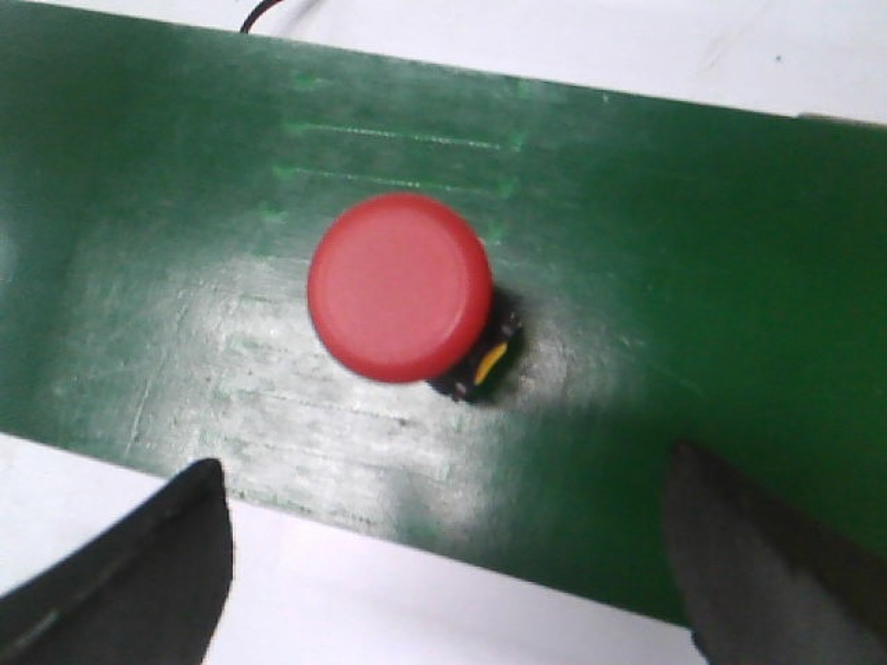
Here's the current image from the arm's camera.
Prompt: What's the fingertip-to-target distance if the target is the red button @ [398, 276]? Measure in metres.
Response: 0.048

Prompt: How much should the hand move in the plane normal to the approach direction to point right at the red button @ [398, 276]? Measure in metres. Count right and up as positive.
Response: -0.012, 0.030

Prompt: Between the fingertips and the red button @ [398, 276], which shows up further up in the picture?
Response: the red button @ [398, 276]

